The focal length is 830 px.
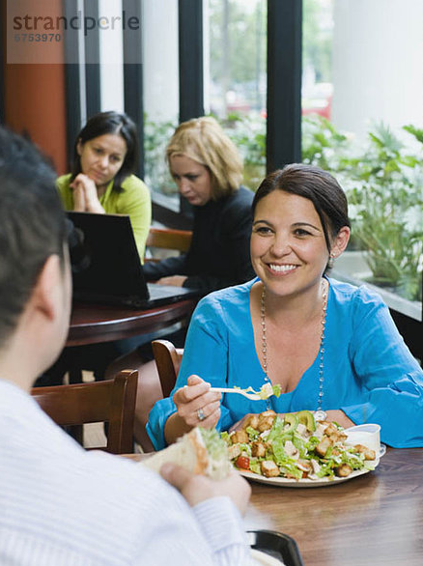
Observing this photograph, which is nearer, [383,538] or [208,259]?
[383,538]

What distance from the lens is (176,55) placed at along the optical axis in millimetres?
5436

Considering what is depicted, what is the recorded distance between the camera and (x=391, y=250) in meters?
2.99

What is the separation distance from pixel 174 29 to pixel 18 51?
8.62ft

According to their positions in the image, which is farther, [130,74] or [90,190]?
[130,74]

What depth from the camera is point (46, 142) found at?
760 centimetres

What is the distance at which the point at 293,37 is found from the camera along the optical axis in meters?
3.61

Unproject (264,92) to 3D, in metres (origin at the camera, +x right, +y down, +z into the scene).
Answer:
(0.25, -0.92, 4.00)

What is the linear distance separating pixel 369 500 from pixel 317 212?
0.78 meters

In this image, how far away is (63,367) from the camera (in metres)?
3.29

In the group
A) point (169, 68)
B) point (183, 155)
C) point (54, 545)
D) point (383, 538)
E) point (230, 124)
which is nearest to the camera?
point (54, 545)

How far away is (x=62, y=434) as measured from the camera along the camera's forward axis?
762 millimetres

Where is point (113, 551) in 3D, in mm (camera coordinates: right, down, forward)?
(-84, 229, 709)

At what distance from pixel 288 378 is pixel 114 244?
1.14m

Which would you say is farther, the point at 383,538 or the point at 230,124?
the point at 230,124

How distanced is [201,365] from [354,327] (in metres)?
0.38

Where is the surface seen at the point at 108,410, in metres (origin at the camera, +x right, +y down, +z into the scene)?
(-0.23, 0.29, 1.89)

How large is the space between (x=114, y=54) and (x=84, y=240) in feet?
14.3

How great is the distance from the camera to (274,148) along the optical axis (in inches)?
147

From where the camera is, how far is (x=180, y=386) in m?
1.89

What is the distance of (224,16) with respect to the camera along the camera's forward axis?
4.56 metres

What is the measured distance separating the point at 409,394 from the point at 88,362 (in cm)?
191

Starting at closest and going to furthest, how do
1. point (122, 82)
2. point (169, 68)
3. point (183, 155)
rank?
point (183, 155)
point (169, 68)
point (122, 82)
